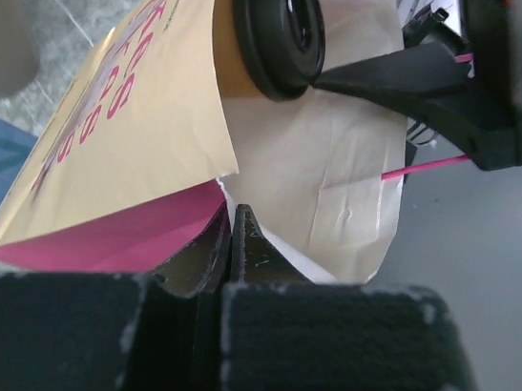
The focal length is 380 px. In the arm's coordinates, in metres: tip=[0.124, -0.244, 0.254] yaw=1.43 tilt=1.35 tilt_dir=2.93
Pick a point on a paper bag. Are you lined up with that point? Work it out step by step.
Paper bag: at (153, 139)
Going straight down, the gripper lands at: (170, 291)
Error right in the image: about -0.036 m
Error up in the image: about 0.020 m
Image right, in the arm's axes = (cos(yaw), sin(yaw)) = (cos(1.43), sin(1.43)) = (0.140, 0.990)
Image up, in the arm's axes = (-sin(yaw), cos(yaw)) = (-0.990, 0.140)
Move = error right * image right + error up * image up = -0.036 * (0.140, 0.990) + 0.020 * (-0.990, 0.140) = (-0.025, -0.033) m
Target = tip + move = (0.124, -0.244) + (-0.025, -0.033) = (0.099, -0.277) m
Length of the move = sqrt((-0.025)^2 + (-0.033)^2) = 0.041 m
Lined up (within 0.02 m)? 0.041 >= 0.02, so no
